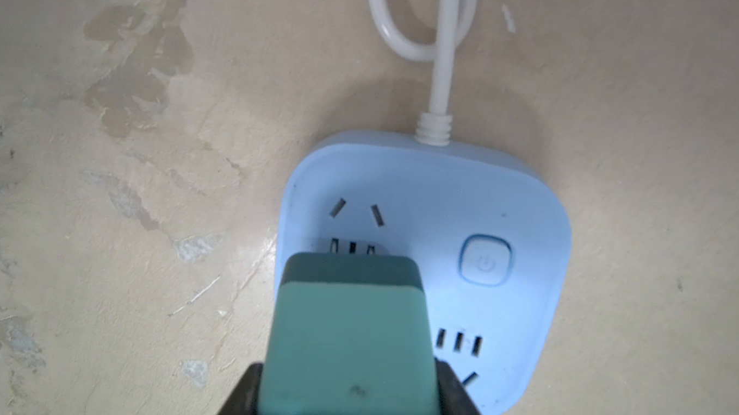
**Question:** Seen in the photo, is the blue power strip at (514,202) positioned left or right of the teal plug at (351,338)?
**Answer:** right

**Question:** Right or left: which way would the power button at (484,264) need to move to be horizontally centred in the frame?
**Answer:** left

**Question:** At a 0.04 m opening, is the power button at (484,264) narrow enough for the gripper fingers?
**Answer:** yes

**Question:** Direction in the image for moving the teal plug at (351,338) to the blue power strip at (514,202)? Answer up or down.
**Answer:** up

